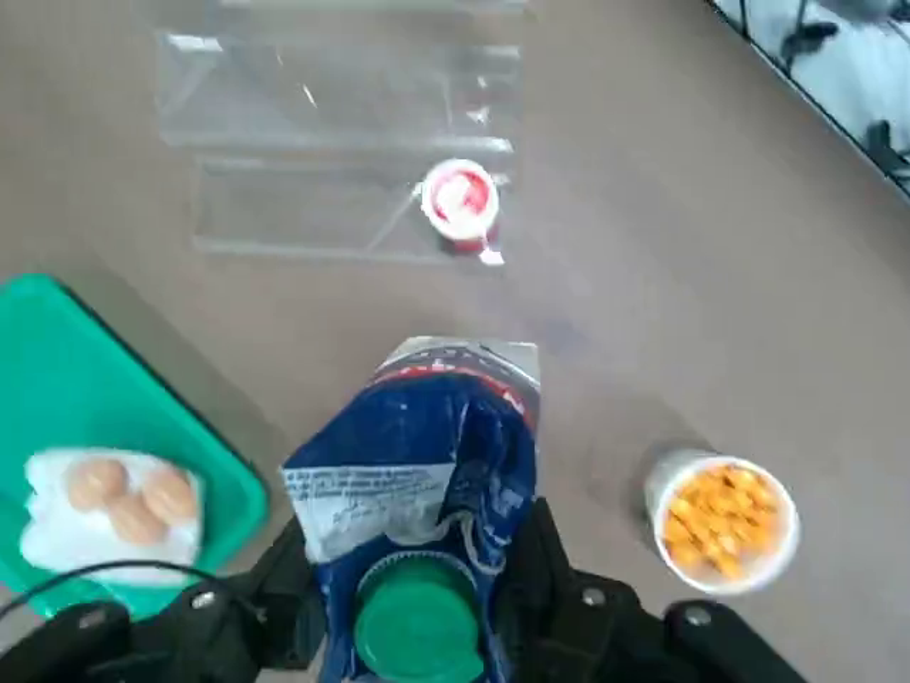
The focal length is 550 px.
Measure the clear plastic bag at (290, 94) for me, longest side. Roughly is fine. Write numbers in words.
three hundred forty-eight millimetres

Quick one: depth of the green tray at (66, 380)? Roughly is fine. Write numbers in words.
five hundred forty-eight millimetres

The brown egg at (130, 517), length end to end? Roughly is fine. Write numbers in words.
fifty-four millimetres

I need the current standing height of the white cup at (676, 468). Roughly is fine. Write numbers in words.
seventy millimetres

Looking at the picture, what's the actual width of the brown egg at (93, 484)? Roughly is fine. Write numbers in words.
fifty-six millimetres

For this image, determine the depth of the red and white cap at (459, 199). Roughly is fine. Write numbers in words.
four hundred nine millimetres

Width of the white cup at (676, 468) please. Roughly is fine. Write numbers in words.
one hundred nineteen millimetres

